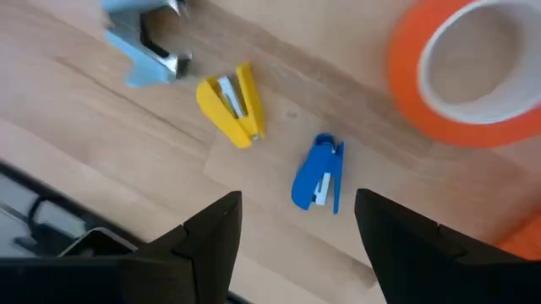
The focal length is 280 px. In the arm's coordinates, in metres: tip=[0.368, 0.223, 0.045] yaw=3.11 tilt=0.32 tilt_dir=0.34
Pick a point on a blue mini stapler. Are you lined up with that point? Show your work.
Blue mini stapler: at (319, 174)
Spot straight below the gripper: (312, 163)
Error right in the image ≈ 0.004 m
Error up in the image ≈ -0.005 m
Image right, in the arm's axes = (cos(yaw), sin(yaw)) = (cos(3.11), sin(3.11)) = (-1.000, 0.032)
Image up, in the arm's axes = (-sin(yaw), cos(yaw)) = (-0.032, -1.000)
Move = error right × image right + error up × image up = 0.004 × (-1.000, 0.032) + (-0.005) × (-0.032, -1.000) = (-0.004, 0.005) m
New position = tip + move = (0.368, 0.223) + (-0.004, 0.005) = (0.364, 0.228) m
Distance to move = √((-0.004)² + 0.005²) = 0.006 m
Lined up (within 0.02 m)? 0.006 < 0.02, so yes
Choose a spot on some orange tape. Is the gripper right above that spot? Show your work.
Orange tape: at (473, 68)
Spot straight below the gripper: (312, 163)
Error right in the image ≈ 0.064 m
Error up in the image ≈ 0.046 m
Image right, in the arm's axes = (cos(yaw), sin(yaw)) = (cos(3.11), sin(3.11)) = (-1.000, 0.032)
Image up, in the arm's axes = (-sin(yaw), cos(yaw)) = (-0.032, -1.000)
Move = error right × image right + error up × image up = 0.064 × (-1.000, 0.032) + 0.046 × (-0.032, -1.000) = (-0.065, -0.044) m
New position = tip + move = (0.368, 0.223) + (-0.065, -0.044) = (0.303, 0.179) m
Distance to move = √((-0.065)² + (-0.044)²) = 0.078 m
Lined up (within 0.02 m)? 0.078 ≥ 0.02, so no
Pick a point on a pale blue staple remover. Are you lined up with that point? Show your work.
Pale blue staple remover: at (149, 42)
Spot straight below the gripper: (312, 163)
Error right in the image ≈ -0.083 m
Error up in the image ≈ 0.054 m
Image right, in the arm's axes = (cos(yaw), sin(yaw)) = (cos(3.11), sin(3.11)) = (-1.000, 0.032)
Image up, in the arm's axes = (-sin(yaw), cos(yaw)) = (-0.032, -1.000)
Move = error right × image right + error up × image up = -0.083 × (-1.000, 0.032) + 0.054 × (-0.032, -1.000) = (0.081, -0.057) m
New position = tip + move = (0.368, 0.223) + (0.081, -0.057) = (0.449, 0.166) m
Distance to move = √(0.081² + (-0.057)²) = 0.099 m
Lined up (within 0.02 m)? 0.099 ≥ 0.02, so no
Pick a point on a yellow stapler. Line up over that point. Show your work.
Yellow stapler: at (230, 106)
Spot straight below the gripper: (312, 163)
Error right in the image ≈ -0.043 m
Error up in the image ≈ 0.025 m
Image right, in the arm's axes = (cos(yaw), sin(yaw)) = (cos(3.11), sin(3.11)) = (-1.000, 0.032)
Image up, in the arm's axes = (-sin(yaw), cos(yaw)) = (-0.032, -1.000)
Move = error right × image right + error up × image up = -0.043 × (-1.000, 0.032) + 0.025 × (-0.032, -1.000) = (0.042, -0.026) m
New position = tip + move = (0.368, 0.223) + (0.042, -0.026) = (0.410, 0.197) m
Distance to move = √(0.042² + (-0.026)²) = 0.049 m
Already lined up (within 0.02 m)? 0.049 ≥ 0.02, so no
